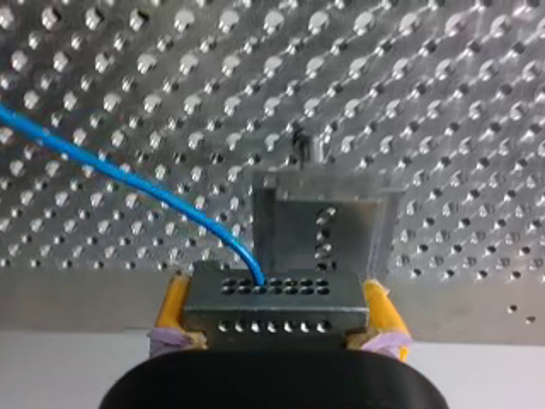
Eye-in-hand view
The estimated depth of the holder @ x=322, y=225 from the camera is 15.4 cm.
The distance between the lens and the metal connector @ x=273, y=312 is 11.1 cm.
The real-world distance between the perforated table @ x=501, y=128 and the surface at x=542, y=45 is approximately 4.3 cm.
